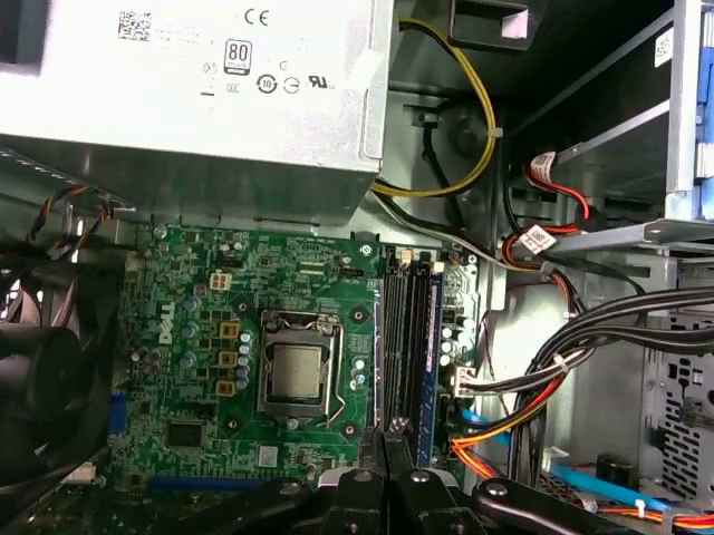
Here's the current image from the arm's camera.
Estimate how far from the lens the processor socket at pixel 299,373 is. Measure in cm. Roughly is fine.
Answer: About 28 centimeters from the camera.
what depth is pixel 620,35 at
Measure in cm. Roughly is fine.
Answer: Looks like 21 centimeters.
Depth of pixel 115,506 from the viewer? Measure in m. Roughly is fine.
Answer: 0.24 meters.
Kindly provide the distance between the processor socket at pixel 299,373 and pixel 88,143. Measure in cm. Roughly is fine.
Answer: About 18 centimeters apart.
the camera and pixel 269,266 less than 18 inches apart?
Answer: yes
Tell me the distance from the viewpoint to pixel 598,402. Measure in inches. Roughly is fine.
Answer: 13 inches from the camera.
